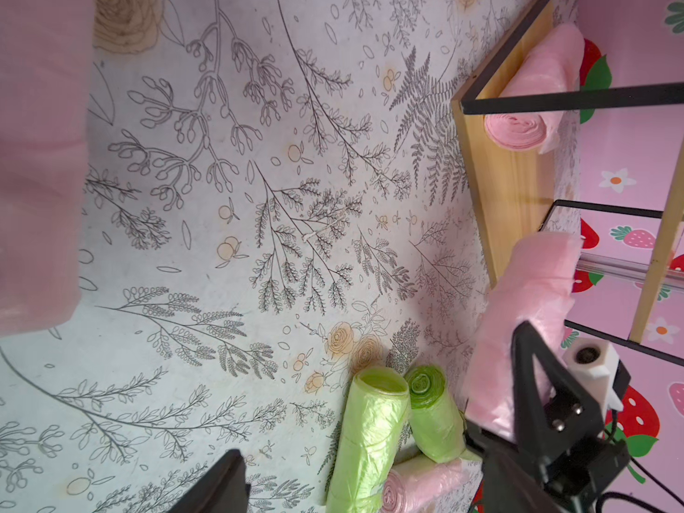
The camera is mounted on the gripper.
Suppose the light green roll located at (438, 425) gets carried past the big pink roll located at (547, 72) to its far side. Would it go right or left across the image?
right
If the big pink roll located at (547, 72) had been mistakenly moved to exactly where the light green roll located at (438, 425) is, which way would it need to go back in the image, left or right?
right
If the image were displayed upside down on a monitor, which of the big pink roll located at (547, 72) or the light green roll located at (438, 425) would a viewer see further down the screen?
the big pink roll
